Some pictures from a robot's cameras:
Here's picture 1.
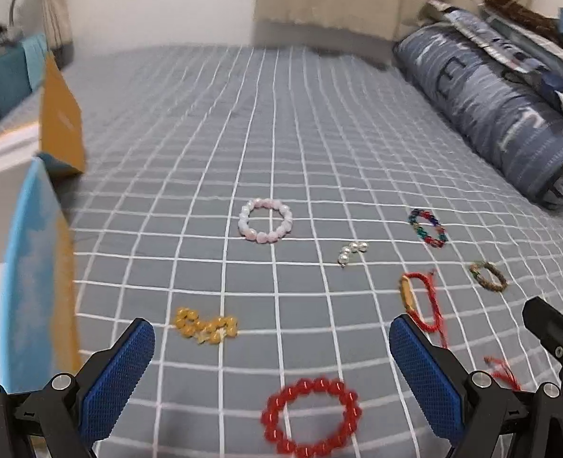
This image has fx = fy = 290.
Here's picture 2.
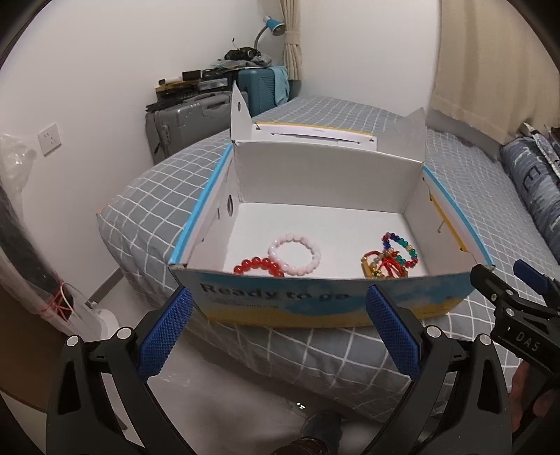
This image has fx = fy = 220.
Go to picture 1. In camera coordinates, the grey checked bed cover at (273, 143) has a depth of 51.8cm.
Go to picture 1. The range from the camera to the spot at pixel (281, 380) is 21.2cm.
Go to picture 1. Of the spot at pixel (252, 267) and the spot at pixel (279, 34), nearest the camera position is the spot at pixel (252, 267).
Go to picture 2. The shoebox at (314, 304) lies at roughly 18.1cm from the camera.
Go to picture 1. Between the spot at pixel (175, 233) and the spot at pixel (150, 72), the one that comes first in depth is the spot at pixel (175, 233).
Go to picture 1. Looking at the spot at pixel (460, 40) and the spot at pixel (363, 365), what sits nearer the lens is the spot at pixel (363, 365).
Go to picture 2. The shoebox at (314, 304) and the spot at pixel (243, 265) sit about 13.2cm from each other.
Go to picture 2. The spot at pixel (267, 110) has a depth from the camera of 98.5cm.
